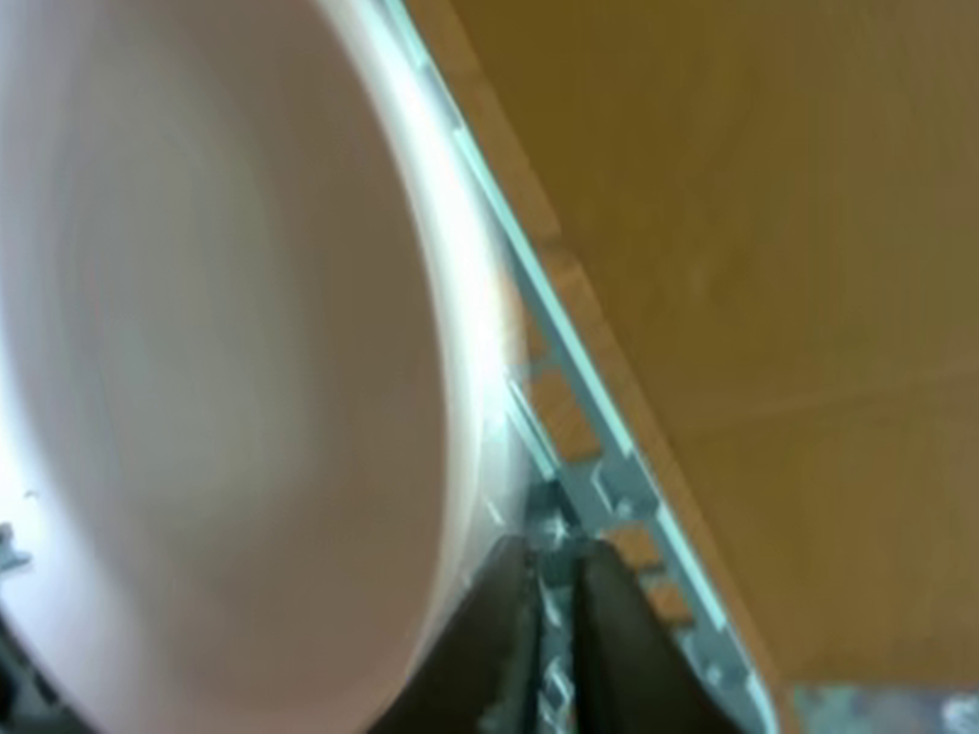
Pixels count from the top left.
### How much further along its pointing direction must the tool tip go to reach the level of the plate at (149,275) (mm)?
102

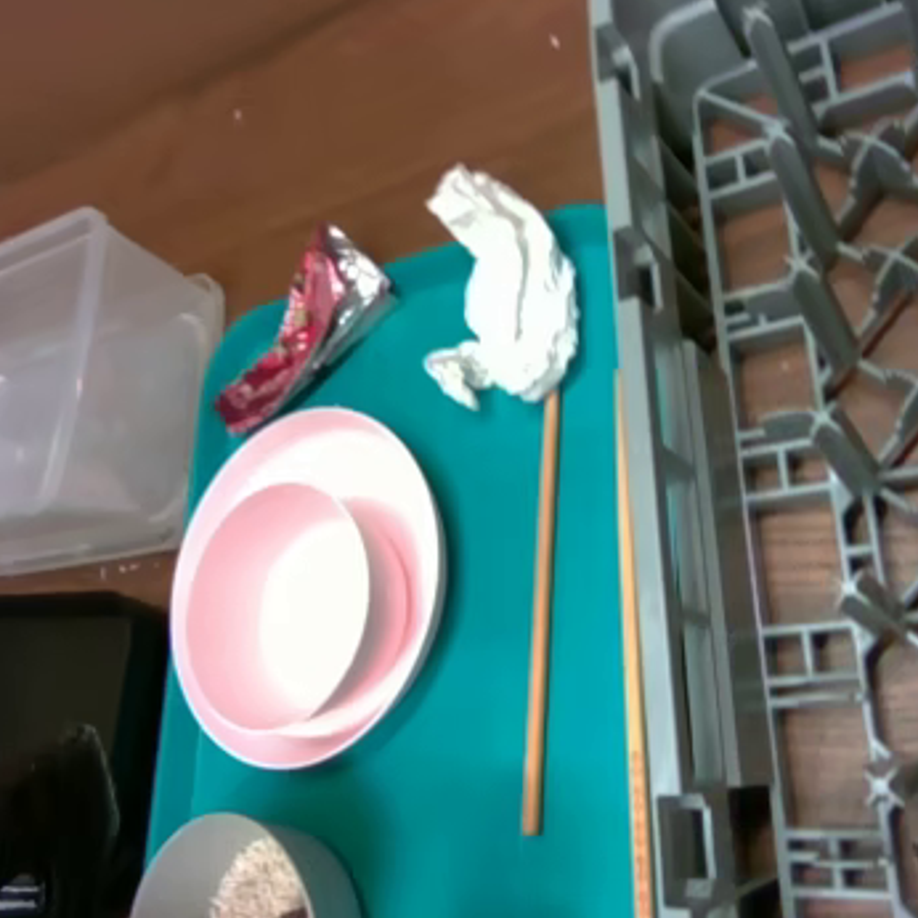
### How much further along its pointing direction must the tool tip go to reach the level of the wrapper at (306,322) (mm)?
417

